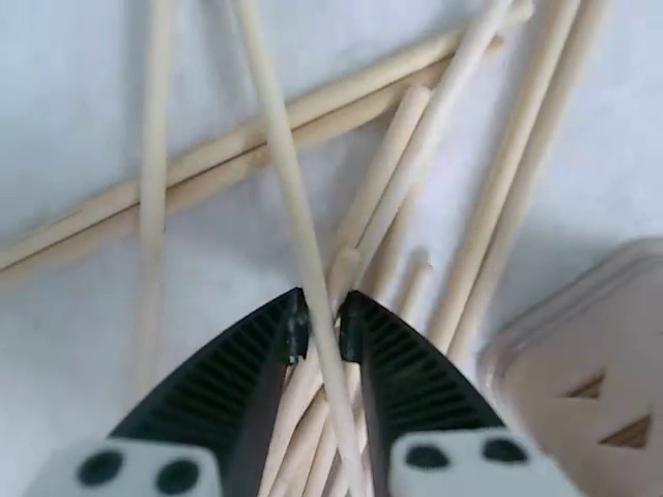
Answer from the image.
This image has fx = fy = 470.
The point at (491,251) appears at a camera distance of 134 mm.
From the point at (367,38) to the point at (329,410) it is 100 mm.
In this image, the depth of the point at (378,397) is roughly 93 mm.
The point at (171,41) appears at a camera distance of 119 mm.
